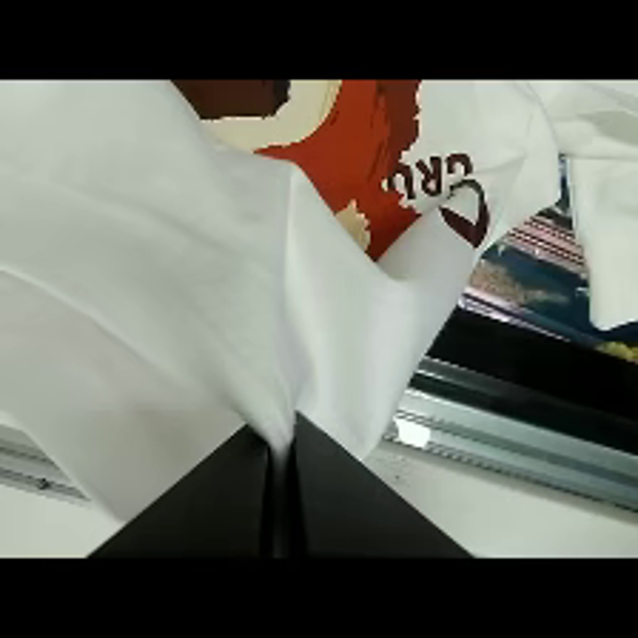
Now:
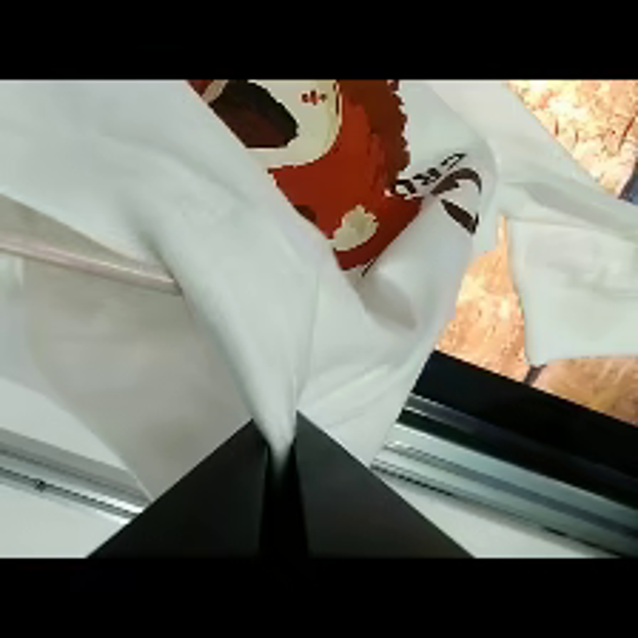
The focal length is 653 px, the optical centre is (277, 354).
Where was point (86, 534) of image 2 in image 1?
[97, 531]
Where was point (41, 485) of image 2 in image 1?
[45, 484]
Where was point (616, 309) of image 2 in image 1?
out of view
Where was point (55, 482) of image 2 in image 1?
[57, 480]
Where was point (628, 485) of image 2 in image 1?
out of view
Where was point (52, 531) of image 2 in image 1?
[60, 530]
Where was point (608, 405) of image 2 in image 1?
out of view
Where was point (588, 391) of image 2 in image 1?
out of view
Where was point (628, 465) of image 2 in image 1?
out of view
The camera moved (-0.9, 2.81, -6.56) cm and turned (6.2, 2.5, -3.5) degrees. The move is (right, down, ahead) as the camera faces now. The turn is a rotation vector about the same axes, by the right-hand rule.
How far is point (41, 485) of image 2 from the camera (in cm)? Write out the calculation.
In image 1: (45, 484)
Lens distortion: small
Corrected for the turn = (45, 484) rotated by (-6.2, -2.5, 3.5) degrees = (-5, 546)
Shift in y = 546 - 485 = 61 px
Pixels from centre = 546 - 354 = 192 px
Depth = (focal length · move down - pixels from centre · move ahead) / shift = (653 · 2.81 - 192 · (-6.56)) / 61 = (1834.93 - (-1259.52)) / 61 = 3094.45 / 61 = 50.7 cm
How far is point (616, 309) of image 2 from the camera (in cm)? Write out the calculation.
In image 1: out of view, so can't triangulate
Depth by eye ≈ 40.4 cm
